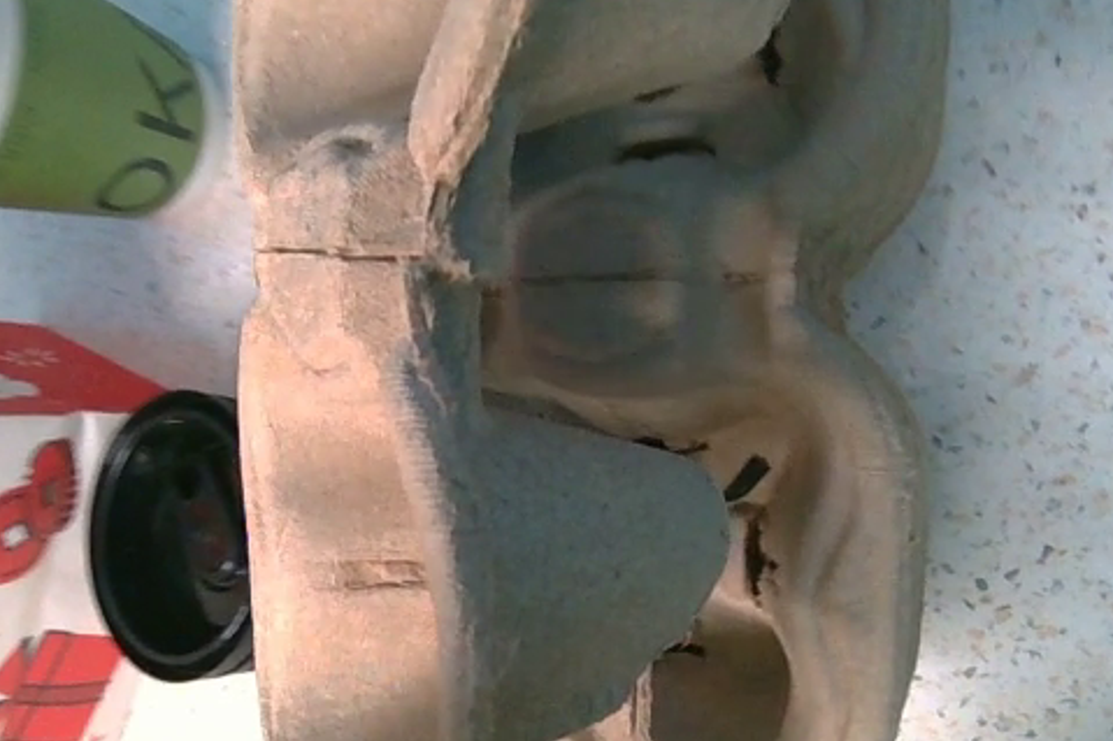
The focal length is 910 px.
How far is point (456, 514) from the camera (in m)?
0.078
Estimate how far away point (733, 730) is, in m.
0.174
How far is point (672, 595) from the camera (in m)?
0.103
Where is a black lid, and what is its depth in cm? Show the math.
Position in the image: (170, 581)
Opposite edges: (158, 397), (177, 682)
Size in the image = sqrt((177 - 158)^2 + (682 - 397)^2) = 286 px
Physical size: about 8.9 cm
Distance = focal length * physical size / size in the image = 910 * 8.9 / 286 = 28.3 cm
